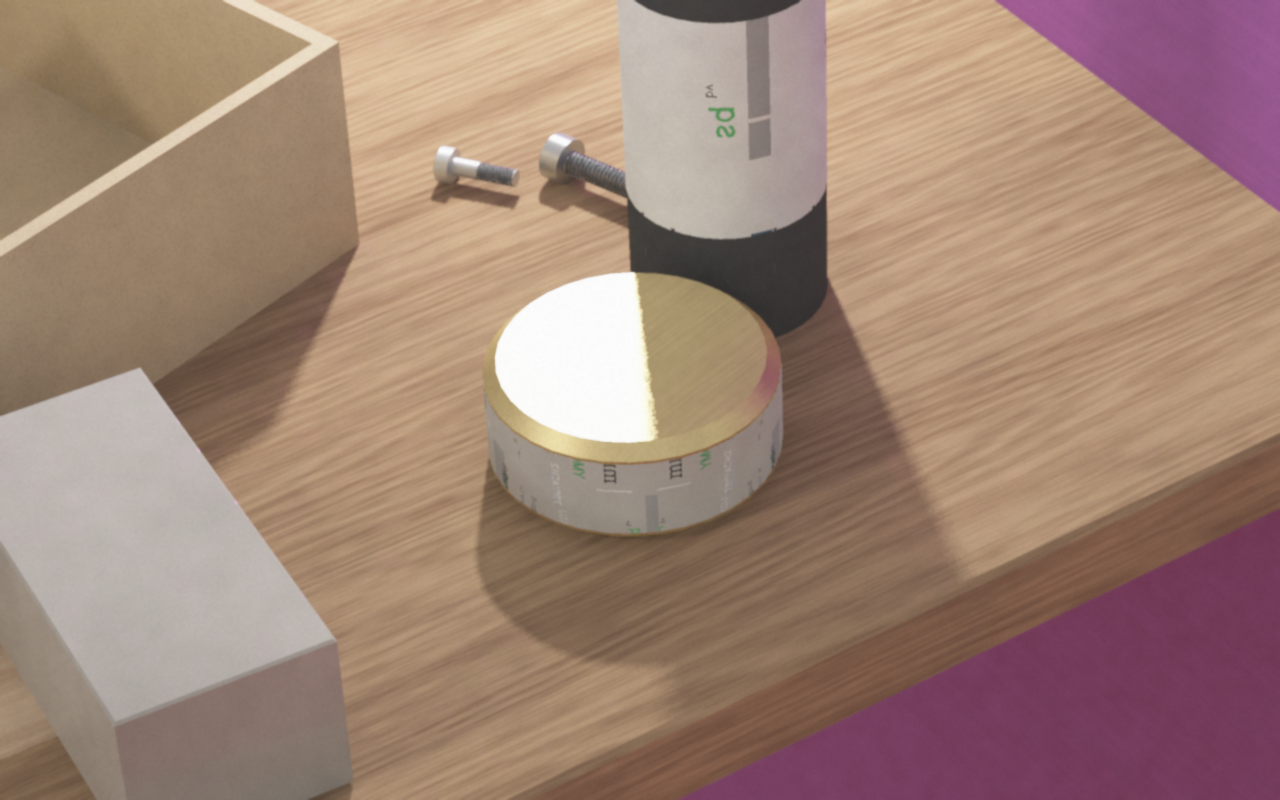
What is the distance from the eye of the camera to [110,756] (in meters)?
0.967

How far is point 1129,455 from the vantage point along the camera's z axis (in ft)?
3.596

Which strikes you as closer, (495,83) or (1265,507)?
(1265,507)

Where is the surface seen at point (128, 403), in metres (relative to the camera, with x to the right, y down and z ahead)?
(-0.140, 0.001, 1.049)

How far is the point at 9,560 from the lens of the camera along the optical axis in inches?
39.42

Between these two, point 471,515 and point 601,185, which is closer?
point 471,515

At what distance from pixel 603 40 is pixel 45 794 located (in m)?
0.376

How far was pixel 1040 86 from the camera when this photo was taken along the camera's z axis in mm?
1242

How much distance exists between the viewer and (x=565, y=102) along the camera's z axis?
124.5 centimetres

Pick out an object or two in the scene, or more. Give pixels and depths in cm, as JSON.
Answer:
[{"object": "can", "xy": [633, 404], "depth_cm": 106.7}]

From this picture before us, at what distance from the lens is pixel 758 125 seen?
43.05 inches

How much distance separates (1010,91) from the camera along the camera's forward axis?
124.0 centimetres

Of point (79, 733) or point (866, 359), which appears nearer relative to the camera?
point (79, 733)

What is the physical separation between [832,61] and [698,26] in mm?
192

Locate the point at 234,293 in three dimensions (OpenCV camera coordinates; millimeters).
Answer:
(-122, -32, 1151)

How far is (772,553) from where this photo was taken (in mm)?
1069

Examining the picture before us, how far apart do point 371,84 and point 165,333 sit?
0.158m

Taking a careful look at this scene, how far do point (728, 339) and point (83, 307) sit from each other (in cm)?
18.6
